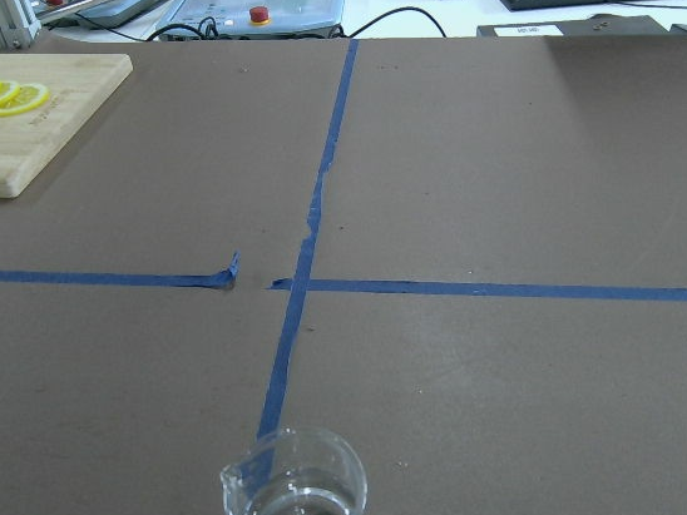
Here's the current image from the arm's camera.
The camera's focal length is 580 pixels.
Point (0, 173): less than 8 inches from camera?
no

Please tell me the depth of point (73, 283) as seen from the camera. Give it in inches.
~14.9 inches

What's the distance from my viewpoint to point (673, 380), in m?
~0.300 meters

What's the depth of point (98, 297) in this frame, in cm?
~36.6 centimeters

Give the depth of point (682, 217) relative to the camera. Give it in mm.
~400 millimeters

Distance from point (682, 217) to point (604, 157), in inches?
~3.3 inches

